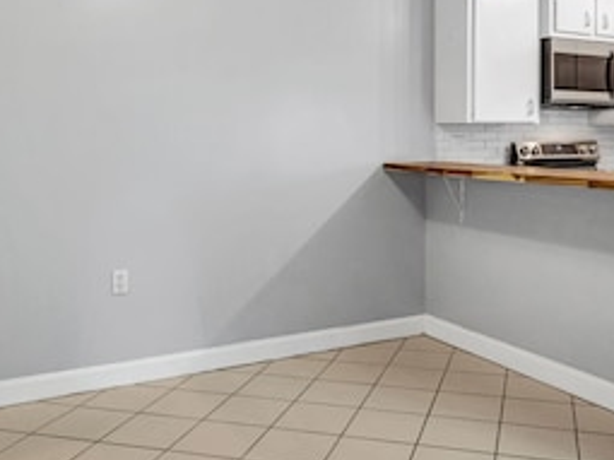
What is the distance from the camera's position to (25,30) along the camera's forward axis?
3233mm

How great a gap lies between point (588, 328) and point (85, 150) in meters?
2.47

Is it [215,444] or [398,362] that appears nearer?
[215,444]

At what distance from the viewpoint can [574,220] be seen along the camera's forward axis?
3.29 metres

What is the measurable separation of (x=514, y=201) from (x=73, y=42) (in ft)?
7.52

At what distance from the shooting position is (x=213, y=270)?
3814 mm

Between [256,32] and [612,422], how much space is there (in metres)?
2.52

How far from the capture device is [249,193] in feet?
12.7

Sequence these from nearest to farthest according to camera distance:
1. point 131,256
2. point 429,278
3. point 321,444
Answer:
1. point 321,444
2. point 131,256
3. point 429,278

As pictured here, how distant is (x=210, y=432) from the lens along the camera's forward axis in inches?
123

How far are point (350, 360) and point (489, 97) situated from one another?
1.70m

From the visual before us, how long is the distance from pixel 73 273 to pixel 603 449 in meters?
2.41

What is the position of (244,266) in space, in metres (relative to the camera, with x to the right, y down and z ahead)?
(-0.32, 0.17, 3.89)

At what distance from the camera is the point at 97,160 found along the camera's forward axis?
3464mm

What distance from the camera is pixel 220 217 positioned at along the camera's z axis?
12.5 ft

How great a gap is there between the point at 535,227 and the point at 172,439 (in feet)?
6.30

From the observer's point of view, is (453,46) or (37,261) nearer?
(37,261)

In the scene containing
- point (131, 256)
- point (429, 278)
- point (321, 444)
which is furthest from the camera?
point (429, 278)

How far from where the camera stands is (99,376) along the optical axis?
142 inches

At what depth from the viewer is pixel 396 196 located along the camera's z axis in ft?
14.1

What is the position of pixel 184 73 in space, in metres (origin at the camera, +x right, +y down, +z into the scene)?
(-0.62, -0.80, 3.61)

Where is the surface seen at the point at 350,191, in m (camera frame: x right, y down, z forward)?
(0.26, -0.23, 4.15)
